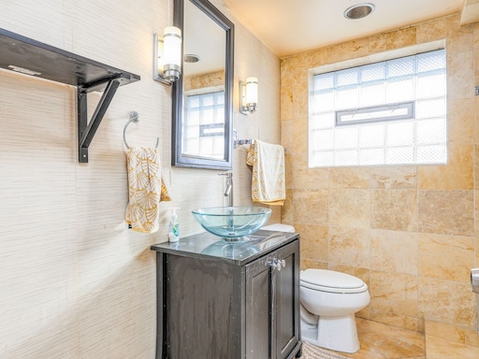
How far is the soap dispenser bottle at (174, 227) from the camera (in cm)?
150.2
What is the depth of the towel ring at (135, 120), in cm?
133.3
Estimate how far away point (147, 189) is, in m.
1.277
